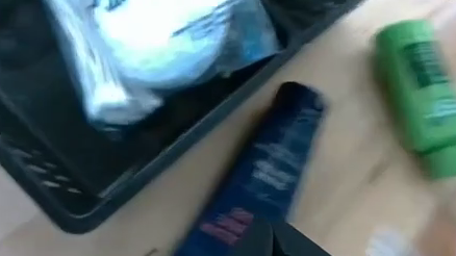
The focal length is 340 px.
Sanity check: how long is the green tube located at 411,67 really (millimeters)?
Answer: About 100 mm.
How far does the camera sit from the green tube located at 411,67 (millimeters)?
Answer: About 205 mm.
Not the length, the width: how wide is the green tube located at 411,67 (millimeters)?
Answer: About 40 mm.
How far does the camera sit from the black tray located at 80,171 (millimeters)?
Answer: About 156 mm.
